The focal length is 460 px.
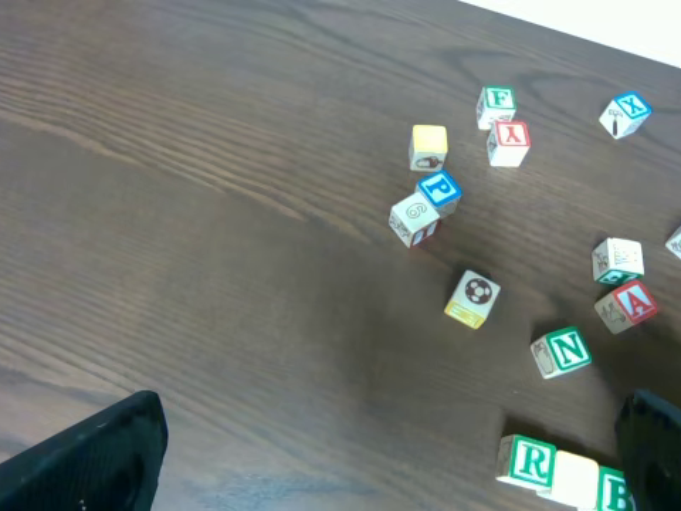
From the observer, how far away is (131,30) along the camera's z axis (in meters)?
0.513

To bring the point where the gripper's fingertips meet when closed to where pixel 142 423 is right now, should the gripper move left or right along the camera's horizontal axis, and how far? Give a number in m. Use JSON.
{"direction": "left", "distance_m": 0.047}

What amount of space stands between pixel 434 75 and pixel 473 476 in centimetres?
38.8

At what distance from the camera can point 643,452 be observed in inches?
3.06

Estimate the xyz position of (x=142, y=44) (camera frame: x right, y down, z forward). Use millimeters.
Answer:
(-206, -221, 503)

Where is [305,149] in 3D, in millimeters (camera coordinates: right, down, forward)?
(-32, -100, 443)

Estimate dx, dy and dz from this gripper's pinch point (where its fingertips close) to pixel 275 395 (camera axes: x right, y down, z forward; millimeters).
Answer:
(-56, 69, 252)

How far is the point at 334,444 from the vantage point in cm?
33.0

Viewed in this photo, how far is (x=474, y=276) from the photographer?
0.353m

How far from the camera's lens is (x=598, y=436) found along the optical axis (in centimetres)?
32.9

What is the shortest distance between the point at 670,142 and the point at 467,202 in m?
0.243

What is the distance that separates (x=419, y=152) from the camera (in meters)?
0.412

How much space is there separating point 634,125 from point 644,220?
0.104 metres

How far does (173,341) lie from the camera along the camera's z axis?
0.365 meters

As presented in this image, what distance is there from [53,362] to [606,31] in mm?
633

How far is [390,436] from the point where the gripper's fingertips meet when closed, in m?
0.258

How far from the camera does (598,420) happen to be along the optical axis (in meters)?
0.334

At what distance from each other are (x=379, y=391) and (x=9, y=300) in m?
0.295

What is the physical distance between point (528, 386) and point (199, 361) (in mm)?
253

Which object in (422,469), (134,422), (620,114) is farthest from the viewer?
(620,114)

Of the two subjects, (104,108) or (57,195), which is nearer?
(57,195)

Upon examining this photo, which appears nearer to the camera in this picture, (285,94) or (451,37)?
(285,94)

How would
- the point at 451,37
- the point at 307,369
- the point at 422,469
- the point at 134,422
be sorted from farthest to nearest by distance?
1. the point at 451,37
2. the point at 307,369
3. the point at 422,469
4. the point at 134,422

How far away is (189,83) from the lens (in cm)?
48.0

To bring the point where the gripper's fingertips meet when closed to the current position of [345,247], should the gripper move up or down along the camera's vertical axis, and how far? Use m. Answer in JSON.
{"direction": "up", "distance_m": 0.041}

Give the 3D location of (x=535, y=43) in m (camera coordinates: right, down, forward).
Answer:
(0.226, -0.246, 0.511)
